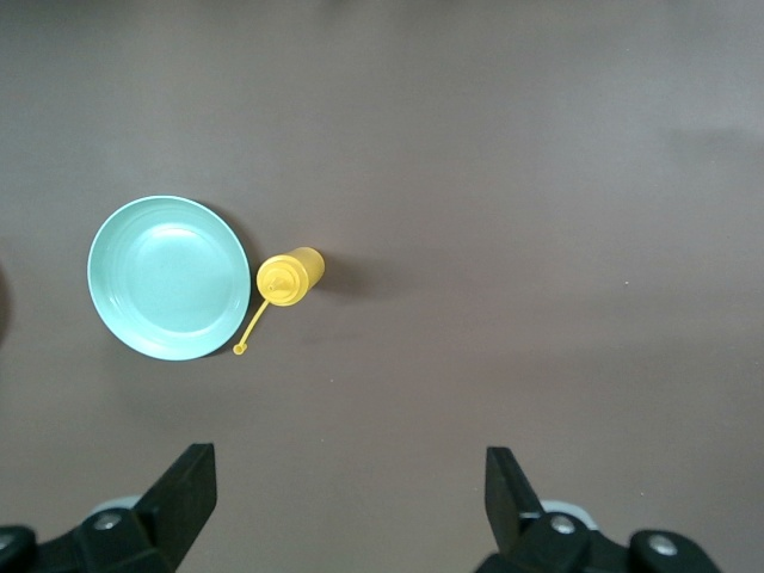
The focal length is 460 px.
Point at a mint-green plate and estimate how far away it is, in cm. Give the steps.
Pixel: (167, 278)
Endpoints: (169, 196), (169, 359)
Apparent span = 359 - 196 = 163 px
Real span ≈ 19.8 cm
Depth = focal length * real span / apparent span = 460 * 19.8 / 163 = 55.9 cm
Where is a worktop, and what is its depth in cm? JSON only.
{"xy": [537, 179], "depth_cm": 53.9}
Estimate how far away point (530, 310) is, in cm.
56.5
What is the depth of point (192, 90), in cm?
53.6
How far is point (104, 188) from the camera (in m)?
0.559
